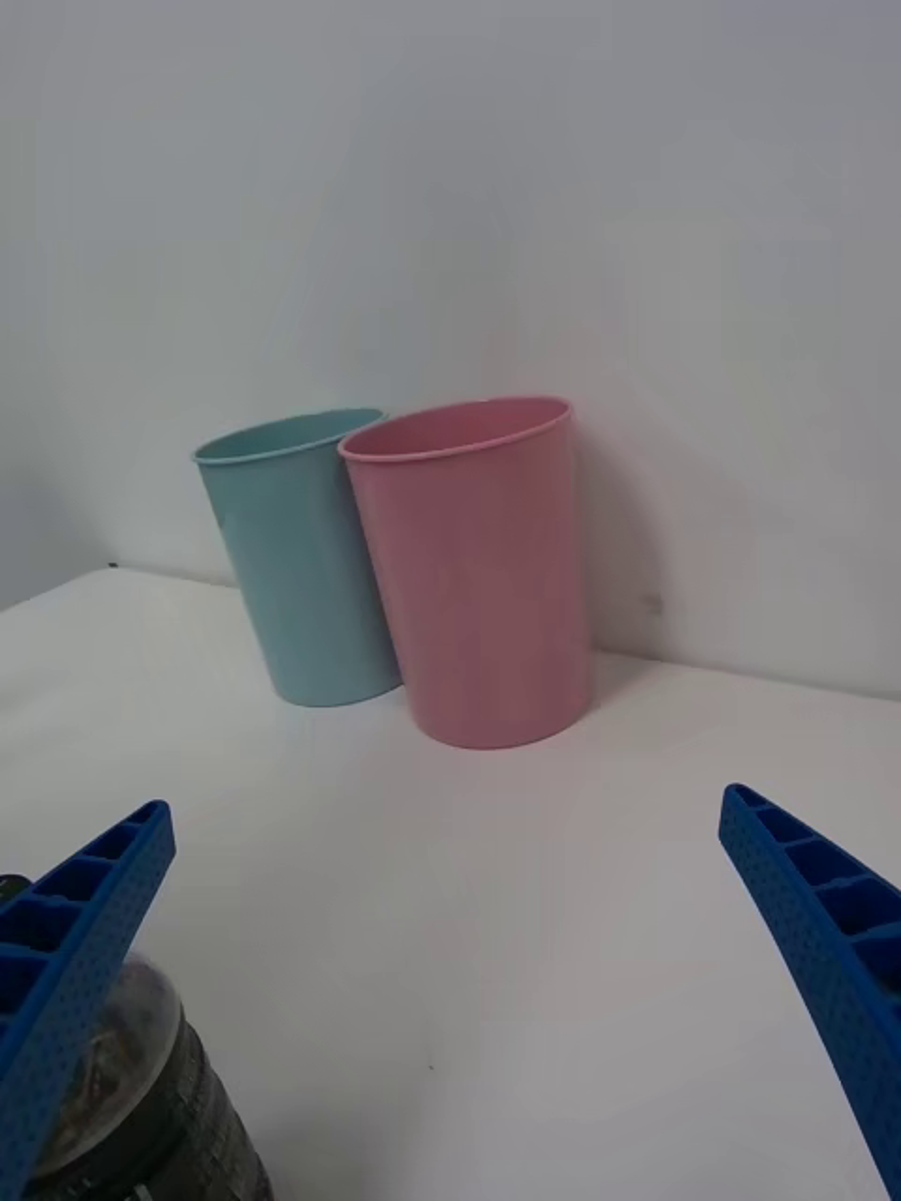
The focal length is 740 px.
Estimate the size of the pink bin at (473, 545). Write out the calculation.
Actual size ≈ 26.5 cm
Edges: (454, 406), (482, 748)
Size in pixels = √((482 - 454)² + (748 - 406)²) = 343 px
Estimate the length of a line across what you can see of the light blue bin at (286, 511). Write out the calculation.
Actual size ≈ 26.1 cm
Edges: (287, 419), (305, 705)
Size in pixels = √((305 - 287)² + (705 - 419)²) = 287 px
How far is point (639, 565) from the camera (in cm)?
58.1
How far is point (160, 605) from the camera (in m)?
0.937
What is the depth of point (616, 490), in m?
0.564
